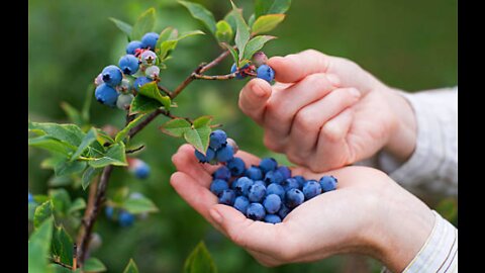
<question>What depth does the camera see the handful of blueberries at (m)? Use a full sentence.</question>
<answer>From the viewpoint of this photo, the handful of blueberries is 0.781 m away.</answer>
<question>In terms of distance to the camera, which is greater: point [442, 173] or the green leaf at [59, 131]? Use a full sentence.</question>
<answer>Of point [442, 173] and the green leaf at [59, 131], the more remote from the camera is point [442, 173].</answer>
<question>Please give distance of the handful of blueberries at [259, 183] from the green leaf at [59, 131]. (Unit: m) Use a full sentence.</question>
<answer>The real-world distance between the handful of blueberries at [259, 183] and the green leaf at [59, 131] is approximately 0.182 m.</answer>
